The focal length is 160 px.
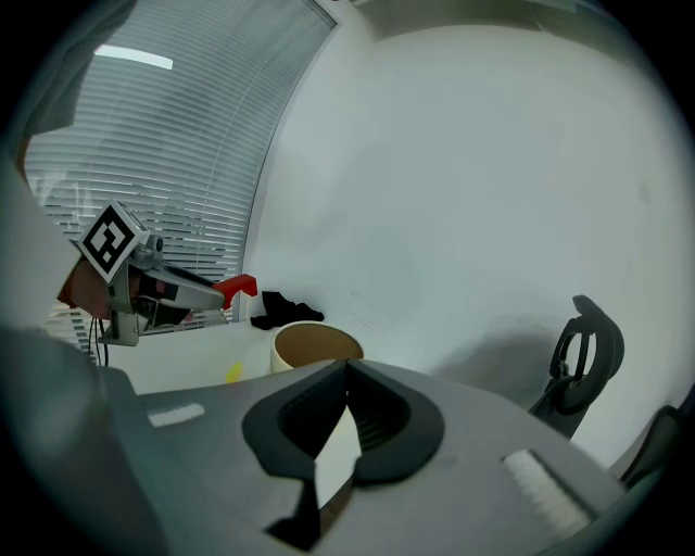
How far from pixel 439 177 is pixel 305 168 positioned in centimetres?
51.9

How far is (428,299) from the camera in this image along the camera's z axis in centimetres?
47.6

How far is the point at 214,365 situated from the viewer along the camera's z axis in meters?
0.33

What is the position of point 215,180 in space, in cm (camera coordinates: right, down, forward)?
(-42.5, -30.6, 39.2)

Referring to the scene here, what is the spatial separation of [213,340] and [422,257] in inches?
28.31

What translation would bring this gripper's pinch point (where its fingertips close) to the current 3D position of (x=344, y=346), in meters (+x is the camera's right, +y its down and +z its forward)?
(-0.002, 0.112, 0.258)

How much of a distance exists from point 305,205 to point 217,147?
1.316ft

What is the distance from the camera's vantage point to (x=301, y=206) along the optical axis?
2.131 ft

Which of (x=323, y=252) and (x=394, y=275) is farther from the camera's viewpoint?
(x=323, y=252)

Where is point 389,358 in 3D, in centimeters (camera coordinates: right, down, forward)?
(14.8, 29.8, 54.6)

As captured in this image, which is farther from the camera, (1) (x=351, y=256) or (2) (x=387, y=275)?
(1) (x=351, y=256)

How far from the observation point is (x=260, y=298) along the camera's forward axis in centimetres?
61.4

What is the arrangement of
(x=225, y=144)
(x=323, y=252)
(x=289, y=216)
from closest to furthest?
(x=225, y=144), (x=289, y=216), (x=323, y=252)

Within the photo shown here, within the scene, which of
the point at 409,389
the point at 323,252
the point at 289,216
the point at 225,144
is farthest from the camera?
the point at 323,252

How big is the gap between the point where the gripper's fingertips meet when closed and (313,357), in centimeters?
31.4

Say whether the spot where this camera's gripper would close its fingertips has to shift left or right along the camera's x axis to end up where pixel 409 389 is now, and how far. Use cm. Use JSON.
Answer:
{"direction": "right", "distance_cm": 3.6}

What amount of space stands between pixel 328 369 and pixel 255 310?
0.64 metres

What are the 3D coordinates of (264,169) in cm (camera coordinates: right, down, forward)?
(-29.9, -38.1, 48.5)

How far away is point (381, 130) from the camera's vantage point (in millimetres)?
541

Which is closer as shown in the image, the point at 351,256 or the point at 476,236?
the point at 476,236

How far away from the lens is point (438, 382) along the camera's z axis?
68 mm

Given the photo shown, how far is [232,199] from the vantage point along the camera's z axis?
0.46 meters

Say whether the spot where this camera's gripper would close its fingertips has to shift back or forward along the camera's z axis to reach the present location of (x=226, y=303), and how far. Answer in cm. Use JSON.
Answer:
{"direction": "forward", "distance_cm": 8.3}

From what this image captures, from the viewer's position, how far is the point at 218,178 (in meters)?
0.40

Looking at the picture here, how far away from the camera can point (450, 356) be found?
43.2 cm

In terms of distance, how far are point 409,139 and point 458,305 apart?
1.995 ft

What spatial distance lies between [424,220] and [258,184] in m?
0.58
